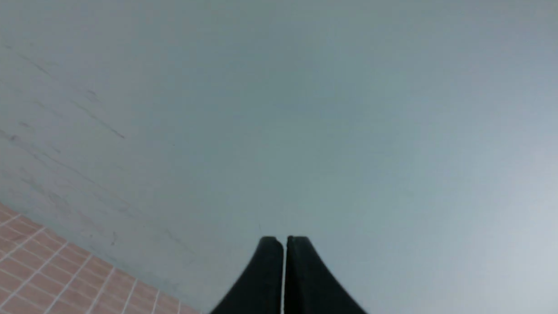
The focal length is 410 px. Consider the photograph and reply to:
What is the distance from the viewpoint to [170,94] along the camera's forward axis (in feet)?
1.63

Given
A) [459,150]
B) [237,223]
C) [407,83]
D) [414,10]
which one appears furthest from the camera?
[237,223]

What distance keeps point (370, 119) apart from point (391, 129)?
31 millimetres

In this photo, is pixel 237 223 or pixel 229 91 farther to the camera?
pixel 237 223

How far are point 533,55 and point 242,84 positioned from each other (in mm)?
340

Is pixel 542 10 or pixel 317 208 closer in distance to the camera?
pixel 542 10

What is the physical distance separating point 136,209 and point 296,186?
8.78 inches

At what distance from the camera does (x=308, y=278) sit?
9.0cm

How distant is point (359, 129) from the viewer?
1.704 ft

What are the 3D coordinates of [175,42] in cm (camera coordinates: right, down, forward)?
(-11.8, -13.1, 47.1)

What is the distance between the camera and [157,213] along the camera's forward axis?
567 mm

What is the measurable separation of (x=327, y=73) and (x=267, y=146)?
4.70 inches

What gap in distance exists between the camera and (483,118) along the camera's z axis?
20.15 inches

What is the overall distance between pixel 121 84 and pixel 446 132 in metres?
0.41

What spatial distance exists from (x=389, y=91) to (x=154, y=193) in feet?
1.09

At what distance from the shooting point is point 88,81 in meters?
0.49

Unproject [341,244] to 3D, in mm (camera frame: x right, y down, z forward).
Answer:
(92, 129, 597)

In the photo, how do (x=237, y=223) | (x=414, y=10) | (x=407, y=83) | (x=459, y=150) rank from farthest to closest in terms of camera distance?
(x=237, y=223), (x=459, y=150), (x=407, y=83), (x=414, y=10)

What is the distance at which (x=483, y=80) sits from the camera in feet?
1.61

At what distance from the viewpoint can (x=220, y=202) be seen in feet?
1.85

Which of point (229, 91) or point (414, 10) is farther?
point (229, 91)

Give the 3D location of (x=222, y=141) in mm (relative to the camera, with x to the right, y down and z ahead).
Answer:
(-72, -20, 525)

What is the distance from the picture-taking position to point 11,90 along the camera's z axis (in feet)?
1.61
